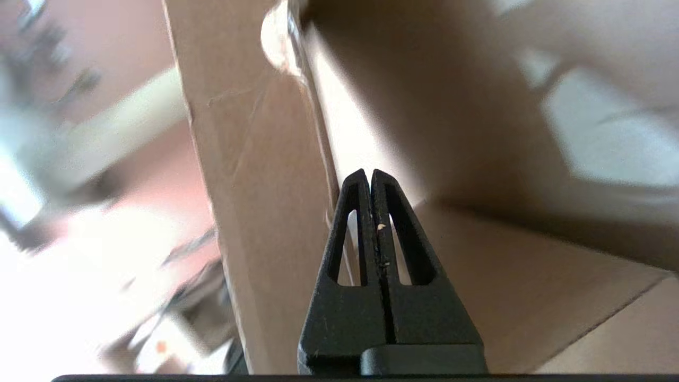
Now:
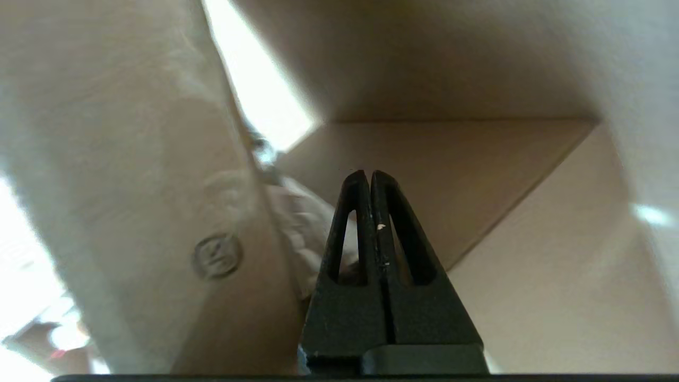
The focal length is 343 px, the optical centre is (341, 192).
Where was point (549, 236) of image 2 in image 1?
out of view
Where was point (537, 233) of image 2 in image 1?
out of view
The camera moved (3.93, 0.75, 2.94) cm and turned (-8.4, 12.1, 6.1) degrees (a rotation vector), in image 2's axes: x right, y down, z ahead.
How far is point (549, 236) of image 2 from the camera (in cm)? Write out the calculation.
Same point in image 1: out of view, so can't triangulate
Depth by eye ≈ 13.8 cm
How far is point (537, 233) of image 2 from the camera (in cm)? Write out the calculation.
Same point in image 1: out of view, so can't triangulate
Depth by eye ≈ 13.6 cm
